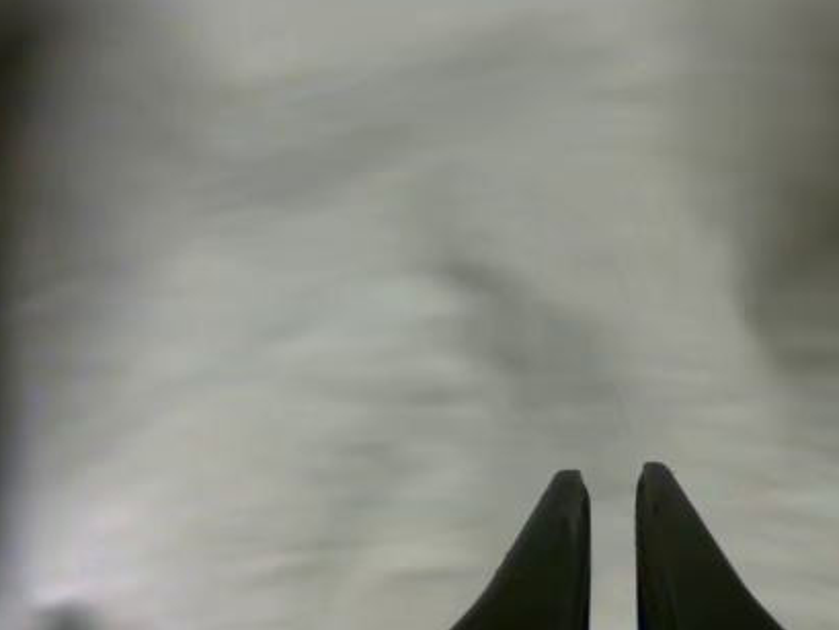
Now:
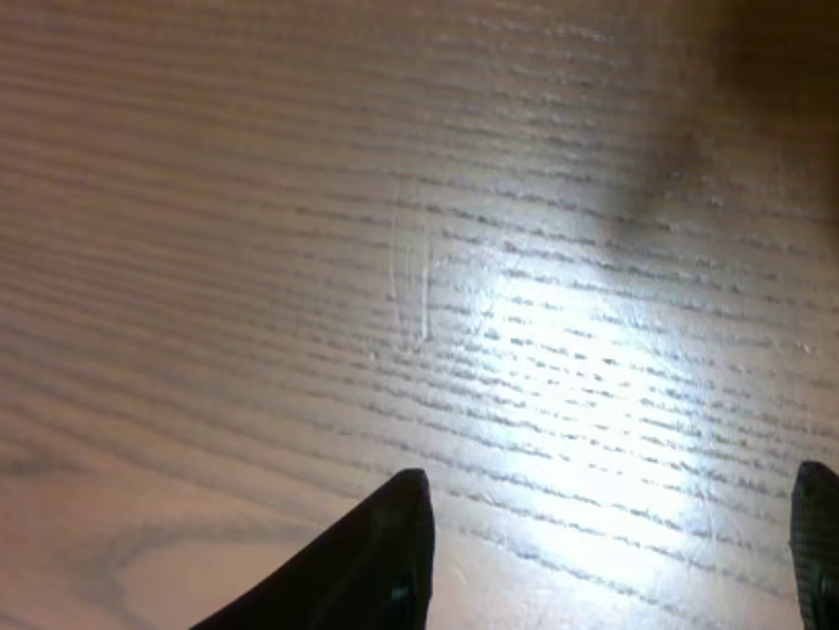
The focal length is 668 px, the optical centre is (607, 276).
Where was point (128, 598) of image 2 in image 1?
out of view
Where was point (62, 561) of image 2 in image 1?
out of view
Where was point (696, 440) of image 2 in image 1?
out of view
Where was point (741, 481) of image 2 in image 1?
out of view
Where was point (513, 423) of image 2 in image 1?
out of view
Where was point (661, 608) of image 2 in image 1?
out of view
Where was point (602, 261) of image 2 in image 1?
out of view
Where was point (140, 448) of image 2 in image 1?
out of view
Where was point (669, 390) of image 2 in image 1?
out of view
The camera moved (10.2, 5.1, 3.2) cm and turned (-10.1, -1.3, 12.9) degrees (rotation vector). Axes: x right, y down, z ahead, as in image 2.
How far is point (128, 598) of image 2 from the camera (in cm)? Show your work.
Same point in image 1: out of view, so can't triangulate
Depth by eye ≈ 19.8 cm
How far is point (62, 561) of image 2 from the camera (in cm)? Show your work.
Same point in image 1: out of view, so can't triangulate
Depth by eye ≈ 19.8 cm
